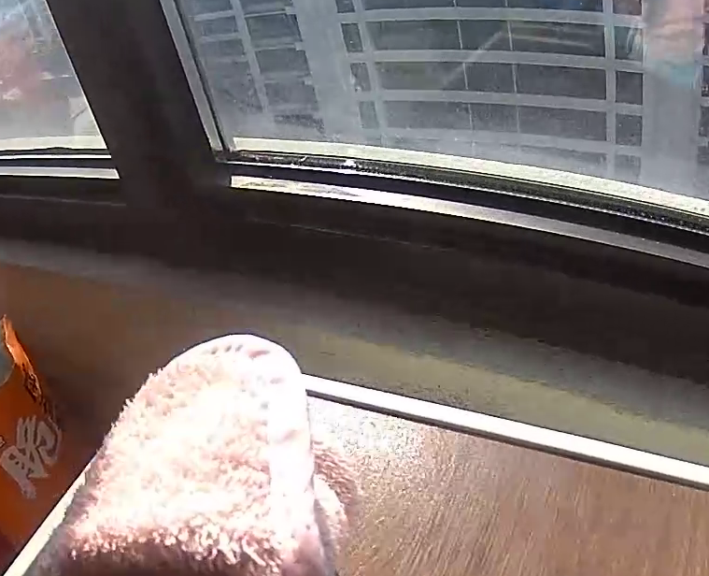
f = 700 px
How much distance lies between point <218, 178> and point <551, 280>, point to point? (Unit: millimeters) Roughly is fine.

about 226 mm

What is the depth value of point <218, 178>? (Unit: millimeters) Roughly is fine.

about 452 mm

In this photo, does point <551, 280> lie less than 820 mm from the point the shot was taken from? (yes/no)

yes

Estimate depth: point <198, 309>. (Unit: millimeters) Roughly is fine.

about 438 mm

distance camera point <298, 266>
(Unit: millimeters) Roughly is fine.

about 435 mm

